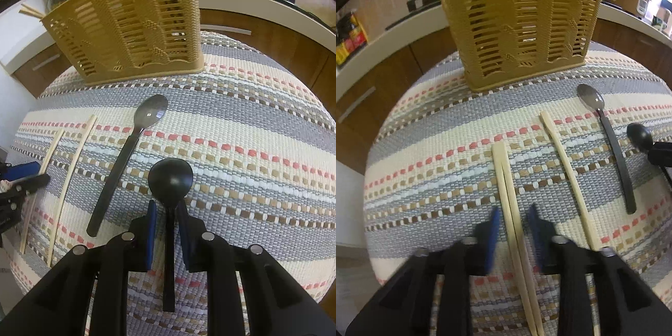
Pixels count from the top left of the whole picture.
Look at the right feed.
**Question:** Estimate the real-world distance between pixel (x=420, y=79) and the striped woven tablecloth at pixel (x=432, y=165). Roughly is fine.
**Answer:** 18 centimeters

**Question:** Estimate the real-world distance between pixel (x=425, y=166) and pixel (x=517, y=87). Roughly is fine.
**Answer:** 14 centimeters

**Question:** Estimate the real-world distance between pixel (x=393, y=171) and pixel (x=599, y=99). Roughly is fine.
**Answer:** 27 centimeters

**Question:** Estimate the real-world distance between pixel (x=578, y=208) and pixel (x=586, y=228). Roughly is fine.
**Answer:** 2 centimeters

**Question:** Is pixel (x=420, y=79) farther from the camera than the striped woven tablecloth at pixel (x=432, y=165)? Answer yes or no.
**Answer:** yes

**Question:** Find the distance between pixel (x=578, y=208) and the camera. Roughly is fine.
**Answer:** 12 centimeters

